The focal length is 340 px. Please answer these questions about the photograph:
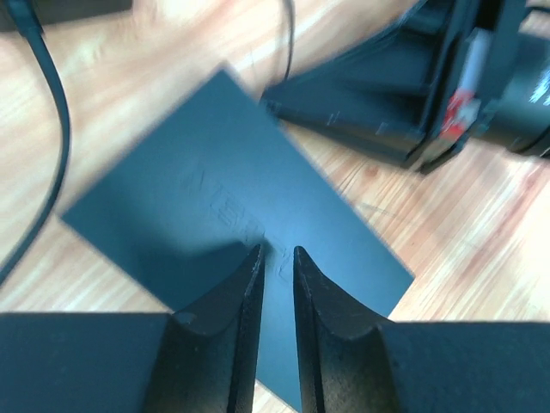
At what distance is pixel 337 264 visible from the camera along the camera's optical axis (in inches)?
6.95

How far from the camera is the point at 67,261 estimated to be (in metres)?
0.154

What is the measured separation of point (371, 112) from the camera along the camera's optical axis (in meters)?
0.161

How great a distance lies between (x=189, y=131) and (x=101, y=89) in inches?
2.04

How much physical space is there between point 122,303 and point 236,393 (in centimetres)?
11.9

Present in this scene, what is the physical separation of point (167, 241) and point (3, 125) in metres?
0.088

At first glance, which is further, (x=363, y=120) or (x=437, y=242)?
(x=437, y=242)

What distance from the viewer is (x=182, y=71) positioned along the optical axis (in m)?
0.173

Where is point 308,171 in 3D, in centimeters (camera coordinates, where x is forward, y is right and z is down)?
(17.2, 1.4, -1.9)

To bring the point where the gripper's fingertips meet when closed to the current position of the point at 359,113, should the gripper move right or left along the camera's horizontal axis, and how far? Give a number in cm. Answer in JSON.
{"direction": "right", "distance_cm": 3.9}

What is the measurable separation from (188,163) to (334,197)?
0.077m

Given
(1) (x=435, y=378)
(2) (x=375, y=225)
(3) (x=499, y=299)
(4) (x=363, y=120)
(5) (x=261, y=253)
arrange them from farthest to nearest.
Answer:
(3) (x=499, y=299), (2) (x=375, y=225), (4) (x=363, y=120), (5) (x=261, y=253), (1) (x=435, y=378)

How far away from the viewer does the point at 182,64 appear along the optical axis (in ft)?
0.569

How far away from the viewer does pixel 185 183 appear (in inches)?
5.84

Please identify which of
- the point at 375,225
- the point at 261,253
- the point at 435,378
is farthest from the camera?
the point at 375,225

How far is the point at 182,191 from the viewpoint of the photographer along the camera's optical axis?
5.83 inches

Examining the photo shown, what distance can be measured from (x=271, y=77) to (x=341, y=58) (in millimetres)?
43

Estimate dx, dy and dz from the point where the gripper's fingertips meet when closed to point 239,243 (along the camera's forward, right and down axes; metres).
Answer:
(0.009, -0.018, -0.004)

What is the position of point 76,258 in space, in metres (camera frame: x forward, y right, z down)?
(0.155, -0.096, 0.023)

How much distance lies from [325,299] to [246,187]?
8.3 centimetres

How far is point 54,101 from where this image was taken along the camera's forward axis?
0.152m

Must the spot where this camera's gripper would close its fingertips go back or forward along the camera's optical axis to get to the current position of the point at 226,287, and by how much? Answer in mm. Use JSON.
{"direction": "back", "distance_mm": 53}

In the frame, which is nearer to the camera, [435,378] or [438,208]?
[435,378]

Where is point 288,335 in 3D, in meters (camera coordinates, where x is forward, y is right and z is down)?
(0.164, 0.004, 0.062)

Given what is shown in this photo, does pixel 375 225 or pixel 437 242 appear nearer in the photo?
pixel 375 225

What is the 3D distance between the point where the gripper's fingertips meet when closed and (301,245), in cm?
2.4

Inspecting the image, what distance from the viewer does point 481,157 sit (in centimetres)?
25.6
